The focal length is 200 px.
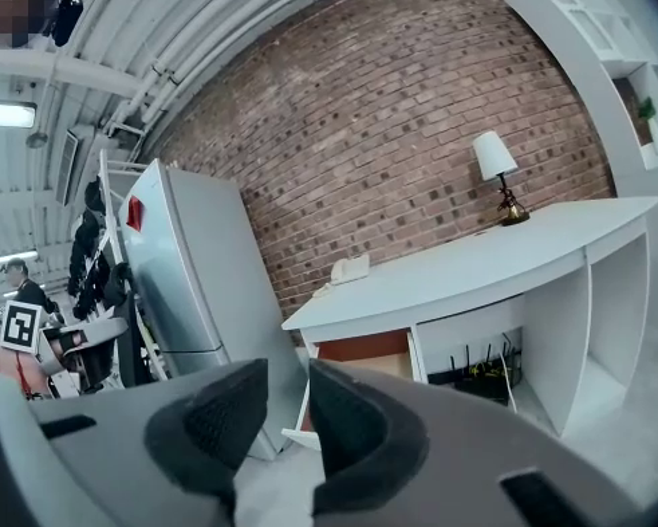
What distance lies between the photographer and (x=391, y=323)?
1.680 ft

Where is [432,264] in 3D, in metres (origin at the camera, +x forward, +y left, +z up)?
(0.681, -0.353, -0.005)

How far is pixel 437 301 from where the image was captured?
449 millimetres

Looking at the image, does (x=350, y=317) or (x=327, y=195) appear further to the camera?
(x=327, y=195)

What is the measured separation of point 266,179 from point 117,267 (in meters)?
0.92

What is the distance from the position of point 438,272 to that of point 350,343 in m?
0.34

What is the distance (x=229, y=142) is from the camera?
1.14m

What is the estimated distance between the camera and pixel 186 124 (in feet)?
3.98

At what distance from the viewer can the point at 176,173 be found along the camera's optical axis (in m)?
0.69

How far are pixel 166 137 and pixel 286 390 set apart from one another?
2252mm

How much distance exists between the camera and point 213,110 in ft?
3.70

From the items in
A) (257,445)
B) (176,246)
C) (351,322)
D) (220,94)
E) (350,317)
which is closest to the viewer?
(350,317)

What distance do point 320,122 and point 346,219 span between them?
1.804 feet

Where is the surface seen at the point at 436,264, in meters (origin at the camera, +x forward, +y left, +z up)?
(0.653, -0.354, -0.004)

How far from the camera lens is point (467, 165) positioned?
2.776 feet

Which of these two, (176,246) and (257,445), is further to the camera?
(257,445)

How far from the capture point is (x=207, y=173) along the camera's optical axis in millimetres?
1234

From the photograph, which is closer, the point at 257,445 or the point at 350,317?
the point at 350,317

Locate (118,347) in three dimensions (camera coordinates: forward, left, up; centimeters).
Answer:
(53.9, 86.7, -37.0)

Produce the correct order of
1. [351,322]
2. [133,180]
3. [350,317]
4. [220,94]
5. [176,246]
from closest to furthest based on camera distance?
[350,317], [351,322], [176,246], [133,180], [220,94]

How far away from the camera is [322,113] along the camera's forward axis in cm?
96.8

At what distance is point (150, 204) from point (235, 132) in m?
0.81

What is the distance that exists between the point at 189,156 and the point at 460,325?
206.3 centimetres
